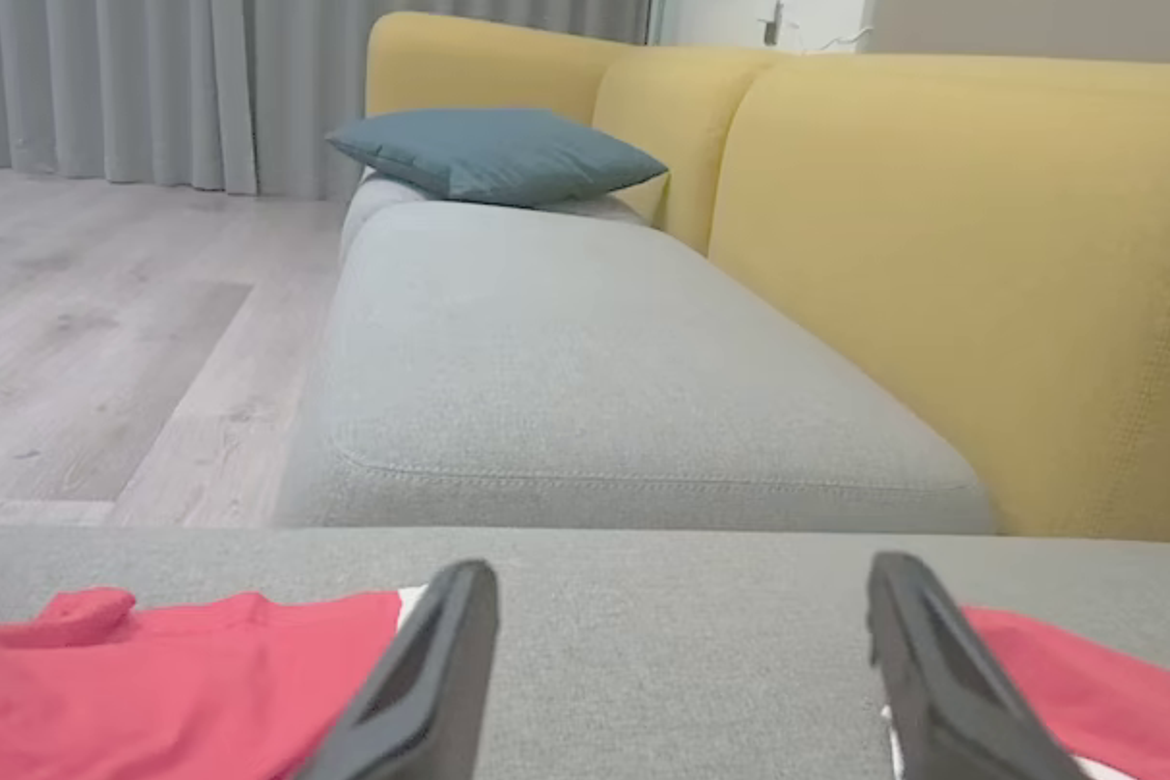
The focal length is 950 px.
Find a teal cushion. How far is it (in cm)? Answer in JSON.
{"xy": [493, 157], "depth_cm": 163.8}
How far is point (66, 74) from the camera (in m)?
3.085
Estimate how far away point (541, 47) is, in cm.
267.7
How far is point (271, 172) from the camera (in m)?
3.404
